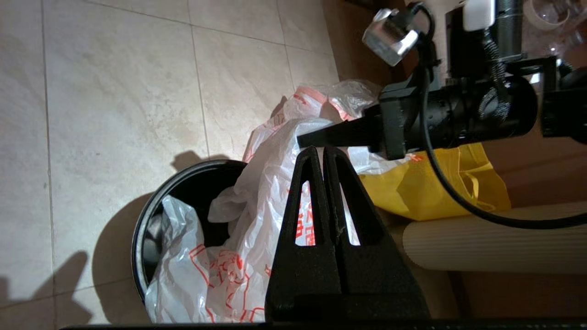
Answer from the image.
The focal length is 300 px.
The camera sees pixel (104, 86) at a depth of 65.2 cm.
The camera sees pixel (18, 133) at a depth of 54.8 cm.
The camera sees pixel (63, 26) at a depth of 64.4 cm.
The camera sees pixel (417, 110) at a depth of 24.7 cm.
The camera sees pixel (440, 212) at a depth of 79.7 cm.
The camera sees pixel (125, 311) at a depth of 56.9 cm.
